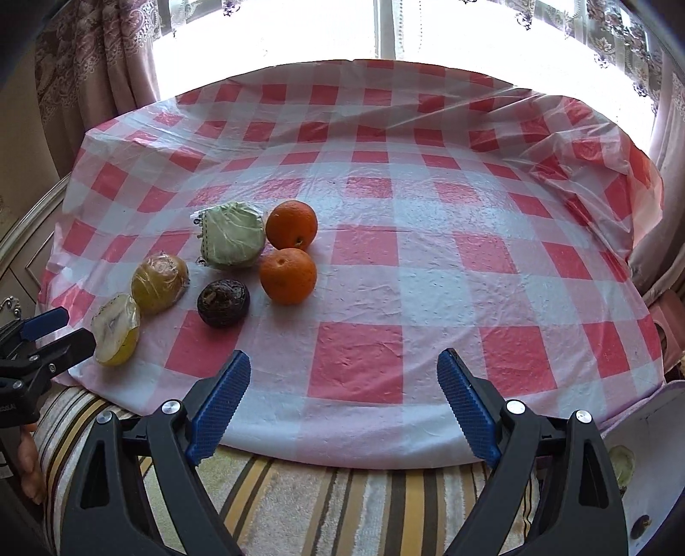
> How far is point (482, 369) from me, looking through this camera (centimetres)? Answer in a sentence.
The distance from the camera to point (482, 369) is 14.8 cm.
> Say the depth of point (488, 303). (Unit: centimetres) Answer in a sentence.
The z-distance from the camera to point (488, 303) is 18.3 cm.
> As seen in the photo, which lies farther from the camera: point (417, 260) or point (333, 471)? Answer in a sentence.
Measured from the camera, the farther of point (417, 260) and point (333, 471) is point (417, 260).
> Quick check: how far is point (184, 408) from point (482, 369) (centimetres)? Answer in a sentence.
distance from point (184, 408) to point (482, 369) is roughly 16.4 cm
